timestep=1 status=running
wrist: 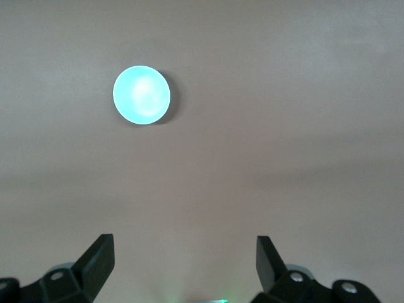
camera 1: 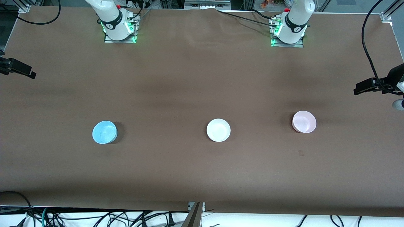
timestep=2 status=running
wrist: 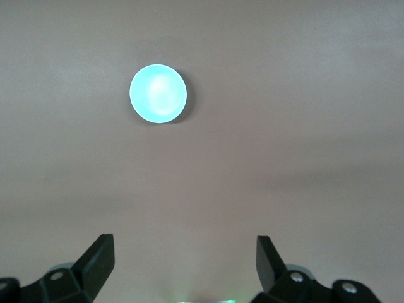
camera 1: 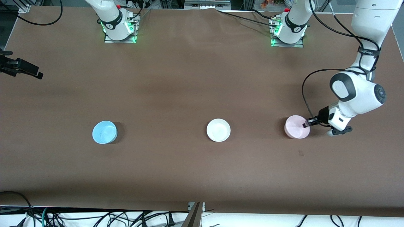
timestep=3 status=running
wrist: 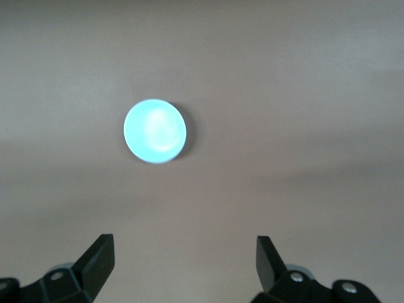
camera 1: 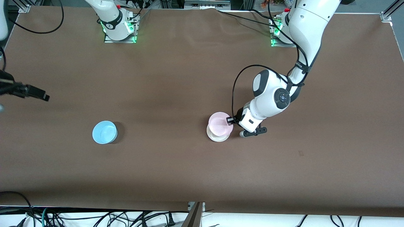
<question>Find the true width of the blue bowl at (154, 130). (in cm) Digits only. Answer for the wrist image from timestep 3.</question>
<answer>12.4</answer>
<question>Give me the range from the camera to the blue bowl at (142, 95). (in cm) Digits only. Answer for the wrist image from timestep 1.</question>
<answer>54.4</answer>
